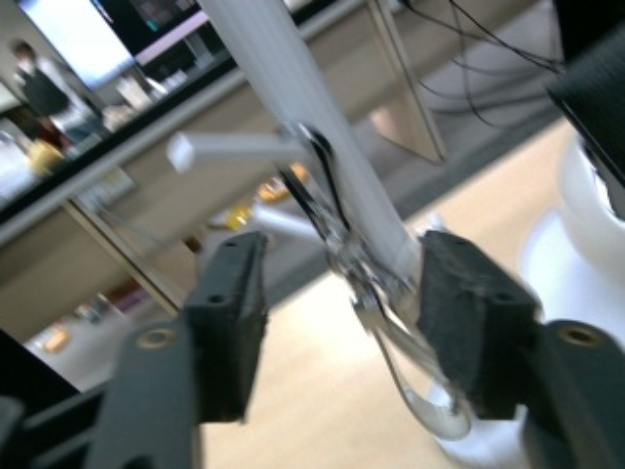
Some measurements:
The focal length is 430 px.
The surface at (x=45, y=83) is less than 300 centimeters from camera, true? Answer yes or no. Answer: No.
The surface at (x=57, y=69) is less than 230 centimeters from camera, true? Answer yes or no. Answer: No.
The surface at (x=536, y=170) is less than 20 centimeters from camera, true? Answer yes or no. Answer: No.
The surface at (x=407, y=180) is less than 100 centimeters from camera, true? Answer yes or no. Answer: No.
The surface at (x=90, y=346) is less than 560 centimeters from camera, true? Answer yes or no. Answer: Yes.
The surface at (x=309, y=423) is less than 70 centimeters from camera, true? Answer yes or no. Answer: Yes.
